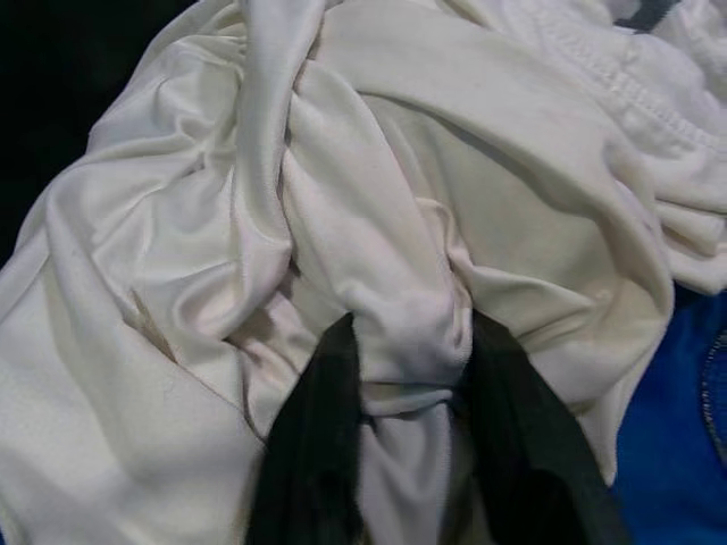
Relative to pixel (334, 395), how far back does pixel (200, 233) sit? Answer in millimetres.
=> 28mm
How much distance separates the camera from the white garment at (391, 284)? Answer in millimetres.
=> 93mm
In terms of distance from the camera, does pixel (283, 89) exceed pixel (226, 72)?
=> no
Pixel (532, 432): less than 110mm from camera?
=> yes
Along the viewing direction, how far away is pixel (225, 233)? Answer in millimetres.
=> 106mm
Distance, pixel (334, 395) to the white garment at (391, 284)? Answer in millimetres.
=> 26mm
